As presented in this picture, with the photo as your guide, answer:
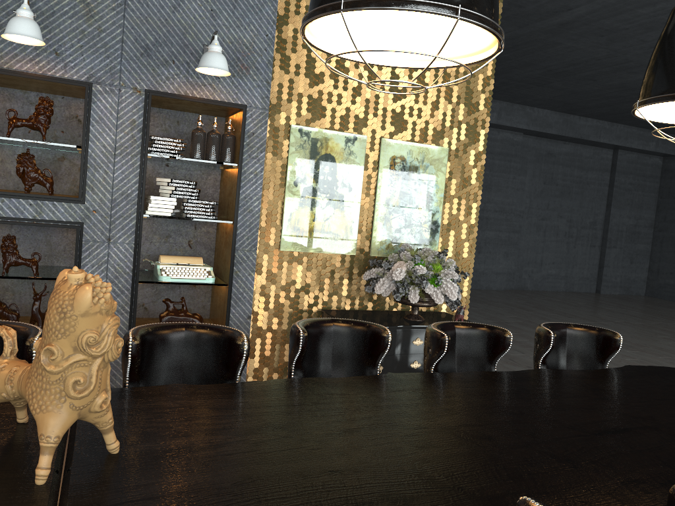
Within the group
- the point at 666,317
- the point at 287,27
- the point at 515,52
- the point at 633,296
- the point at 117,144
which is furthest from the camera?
the point at 633,296

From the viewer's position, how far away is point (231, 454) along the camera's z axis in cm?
166

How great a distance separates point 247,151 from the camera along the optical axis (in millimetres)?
4571

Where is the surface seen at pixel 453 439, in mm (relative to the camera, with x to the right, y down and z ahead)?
(385, 638, 1935)

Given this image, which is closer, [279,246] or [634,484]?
[634,484]

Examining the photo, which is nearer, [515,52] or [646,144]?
[515,52]

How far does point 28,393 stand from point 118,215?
2.97 meters

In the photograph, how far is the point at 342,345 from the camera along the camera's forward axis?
287 centimetres

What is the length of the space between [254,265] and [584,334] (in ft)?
8.16

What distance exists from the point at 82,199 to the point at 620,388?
3584 millimetres

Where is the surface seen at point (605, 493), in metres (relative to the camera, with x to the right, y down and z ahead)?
(0.75, 0.69, 1.65)

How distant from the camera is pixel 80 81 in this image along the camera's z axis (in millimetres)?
4068

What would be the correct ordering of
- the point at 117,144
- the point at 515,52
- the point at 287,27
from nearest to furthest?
the point at 117,144, the point at 287,27, the point at 515,52

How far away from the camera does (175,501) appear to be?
4.55 ft

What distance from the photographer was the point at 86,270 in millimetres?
4210

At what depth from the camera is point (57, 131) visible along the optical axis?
4578 mm

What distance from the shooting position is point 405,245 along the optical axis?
17.1 ft

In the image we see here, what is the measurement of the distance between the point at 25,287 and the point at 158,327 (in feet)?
9.11

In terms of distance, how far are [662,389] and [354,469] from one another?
1931 millimetres

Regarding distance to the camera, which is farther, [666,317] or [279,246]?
[666,317]

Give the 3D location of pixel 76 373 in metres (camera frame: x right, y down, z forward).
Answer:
(-0.64, 0.31, 1.44)

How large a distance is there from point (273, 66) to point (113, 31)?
4.22 feet

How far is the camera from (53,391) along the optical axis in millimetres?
1435
